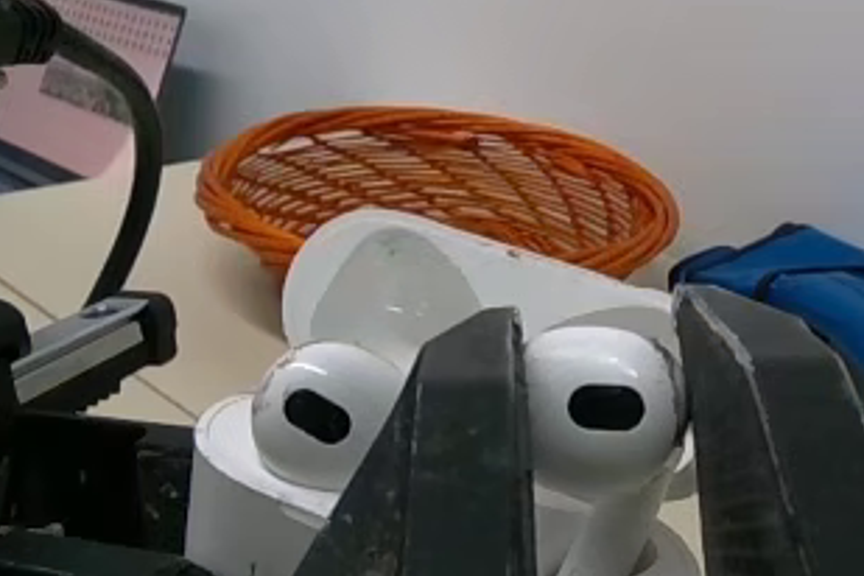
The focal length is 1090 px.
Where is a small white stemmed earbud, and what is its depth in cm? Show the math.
Position in the image: (322, 404)
Edges: (286, 476), (351, 346)
Size in pixels = sqrt((351 - 286)**2 + (476 - 346)**2) = 145 px
Real size ~ 1.3 cm
Distance from the camera = focal length * real size / size in pixels = 1090 * 1.3 / 145 = 9.8 cm
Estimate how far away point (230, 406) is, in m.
0.113
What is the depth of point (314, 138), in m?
0.713
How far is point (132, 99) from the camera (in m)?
0.212
